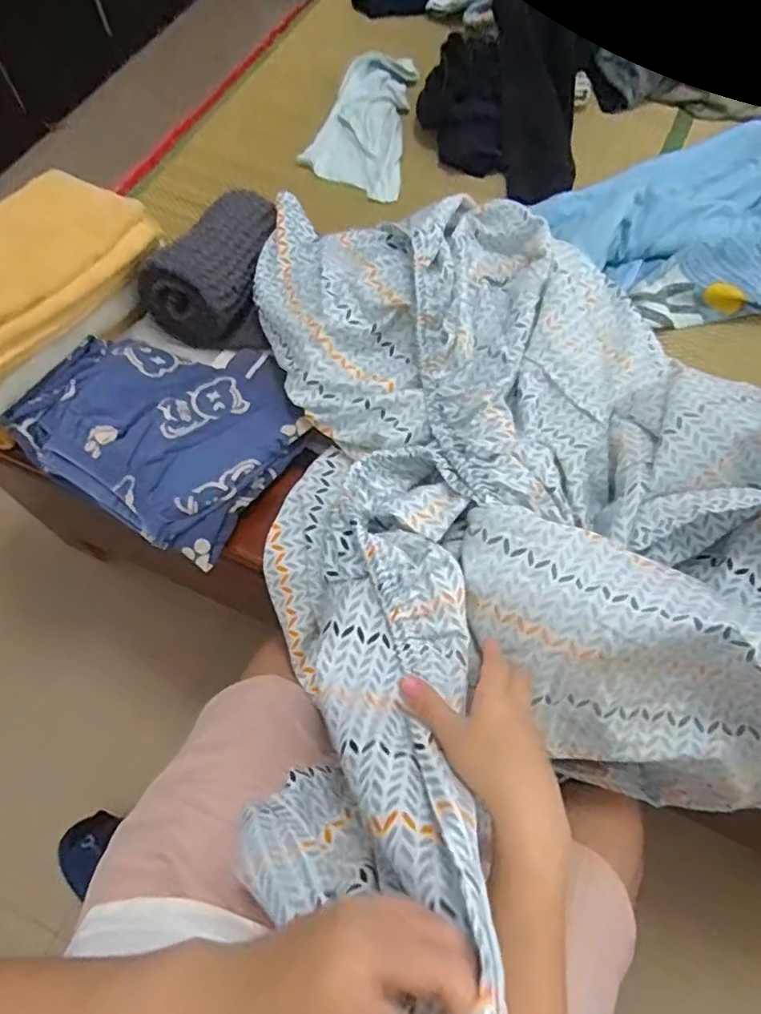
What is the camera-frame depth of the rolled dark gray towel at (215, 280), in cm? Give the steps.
Opposite edges: (233, 190), (232, 350)
True span parallel to the image plane ≈ 19.7 cm
Span in pixels = √((233 − 232)² + (350 − 190)²) = 160 px
Focal length ≈ 610 px
Depth = focal length × true span ÷ span in pixels = 610 × 19.7 ÷ 160 = 75.1 cm
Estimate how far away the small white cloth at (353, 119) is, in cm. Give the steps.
Opposite edges: (399, 58), (345, 185)
True span parallel to the image plane ≈ 22.5 cm
Span in pixels = √((399 − 345)² + (185 − 58)²) = 138 px
Depth = focal length × true span ÷ span in pixels = 610 × 22.5 ÷ 138 = 99.5 cm
